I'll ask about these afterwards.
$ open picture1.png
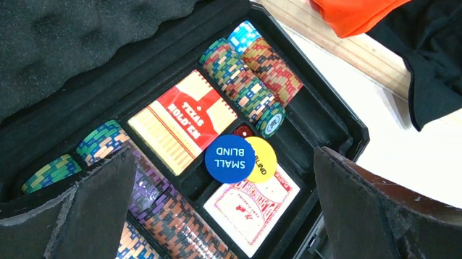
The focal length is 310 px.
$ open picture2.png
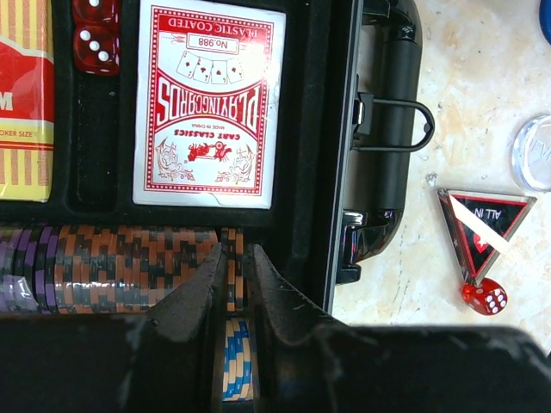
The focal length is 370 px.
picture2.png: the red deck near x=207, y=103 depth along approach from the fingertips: 6.2 cm
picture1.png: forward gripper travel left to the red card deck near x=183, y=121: 10.4 cm
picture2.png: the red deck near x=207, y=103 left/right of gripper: left
